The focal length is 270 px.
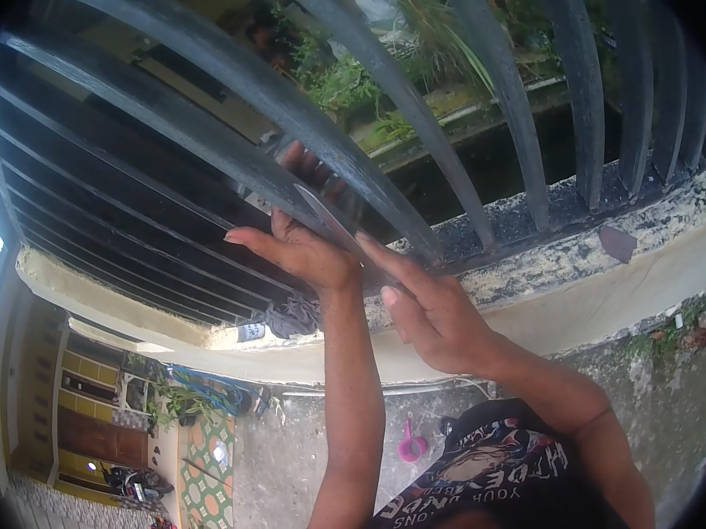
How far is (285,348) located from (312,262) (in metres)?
0.294

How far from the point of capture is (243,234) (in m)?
0.194

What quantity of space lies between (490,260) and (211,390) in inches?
110.77

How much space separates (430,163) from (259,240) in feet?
4.747

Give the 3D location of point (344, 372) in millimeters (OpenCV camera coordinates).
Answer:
(-9, 120, 287)

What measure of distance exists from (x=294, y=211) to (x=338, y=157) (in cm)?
7.0

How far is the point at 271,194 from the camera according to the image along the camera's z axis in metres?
0.203

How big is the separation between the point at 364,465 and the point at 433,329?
235 millimetres

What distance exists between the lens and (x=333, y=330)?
0.270 m

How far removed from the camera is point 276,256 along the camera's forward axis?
0.688ft

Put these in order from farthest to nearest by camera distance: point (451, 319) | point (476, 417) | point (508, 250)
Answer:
point (476, 417), point (508, 250), point (451, 319)

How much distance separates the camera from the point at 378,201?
0.694 ft

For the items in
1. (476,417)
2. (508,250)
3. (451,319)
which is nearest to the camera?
(451,319)

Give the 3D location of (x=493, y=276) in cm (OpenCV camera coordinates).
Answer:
(16.4, 1.4, 28.8)

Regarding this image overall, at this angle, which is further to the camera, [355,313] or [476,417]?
[476,417]

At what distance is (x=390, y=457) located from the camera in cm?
137.2

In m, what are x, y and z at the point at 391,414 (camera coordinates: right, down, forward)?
(0.245, 0.928, 1.494)

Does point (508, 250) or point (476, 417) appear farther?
point (476, 417)

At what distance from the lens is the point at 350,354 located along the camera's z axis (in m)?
0.281

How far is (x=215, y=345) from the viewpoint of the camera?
59.1cm

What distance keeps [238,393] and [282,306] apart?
97.73 inches

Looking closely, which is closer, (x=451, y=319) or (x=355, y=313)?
(x=451, y=319)

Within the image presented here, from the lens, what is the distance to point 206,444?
102.39 inches
